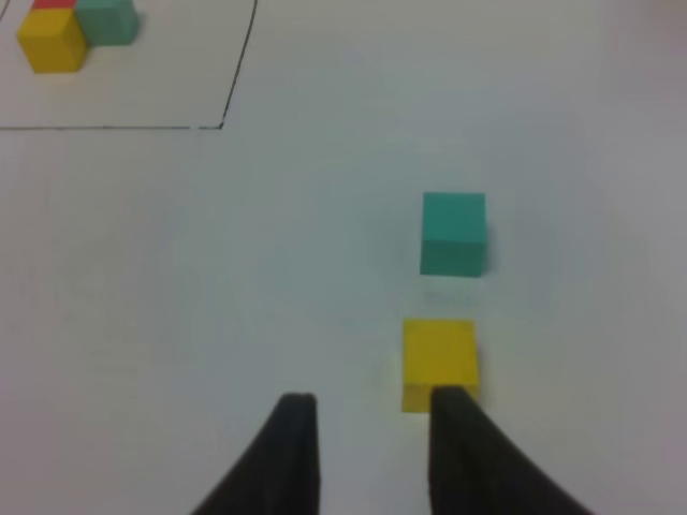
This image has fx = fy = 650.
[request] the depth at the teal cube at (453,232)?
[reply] 16.1 inches.
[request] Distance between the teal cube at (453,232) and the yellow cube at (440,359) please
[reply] 3.5 inches.
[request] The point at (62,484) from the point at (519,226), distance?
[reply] 12.8 inches.
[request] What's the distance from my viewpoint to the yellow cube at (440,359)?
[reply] 14.2 inches.
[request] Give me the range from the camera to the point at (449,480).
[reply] 3.9 inches.
